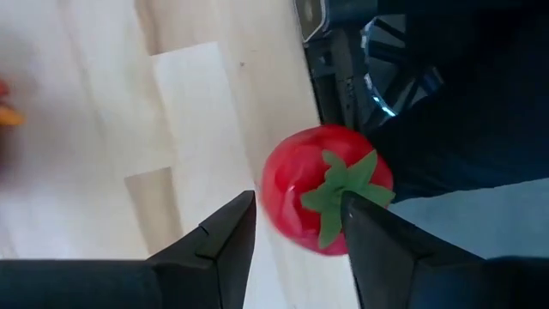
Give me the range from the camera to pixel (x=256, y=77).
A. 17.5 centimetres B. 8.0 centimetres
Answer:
A. 17.5 centimetres
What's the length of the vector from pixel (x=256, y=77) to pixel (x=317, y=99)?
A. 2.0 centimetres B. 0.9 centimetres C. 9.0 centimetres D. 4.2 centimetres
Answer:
D. 4.2 centimetres
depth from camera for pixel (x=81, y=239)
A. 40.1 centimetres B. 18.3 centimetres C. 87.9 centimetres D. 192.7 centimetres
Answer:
B. 18.3 centimetres
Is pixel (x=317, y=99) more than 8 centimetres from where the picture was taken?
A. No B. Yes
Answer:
B. Yes
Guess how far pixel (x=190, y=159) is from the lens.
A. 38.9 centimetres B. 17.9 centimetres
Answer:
B. 17.9 centimetres
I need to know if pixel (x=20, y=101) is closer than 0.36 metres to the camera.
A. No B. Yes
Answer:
B. Yes
